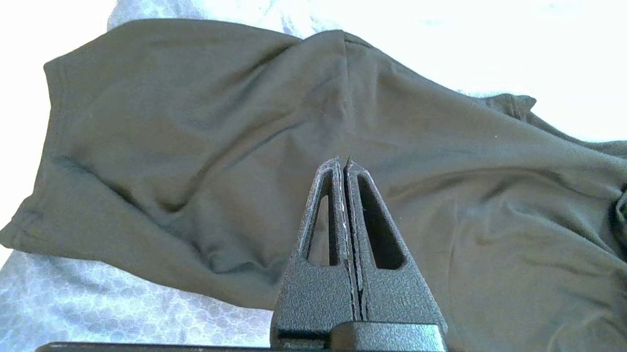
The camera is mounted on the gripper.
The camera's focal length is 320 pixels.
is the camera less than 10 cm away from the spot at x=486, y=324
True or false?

False

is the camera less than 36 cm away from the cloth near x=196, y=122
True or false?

True

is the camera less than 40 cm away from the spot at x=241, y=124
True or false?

True

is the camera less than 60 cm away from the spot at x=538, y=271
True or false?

True

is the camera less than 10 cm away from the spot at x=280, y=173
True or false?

False

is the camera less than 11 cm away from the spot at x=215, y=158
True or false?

False

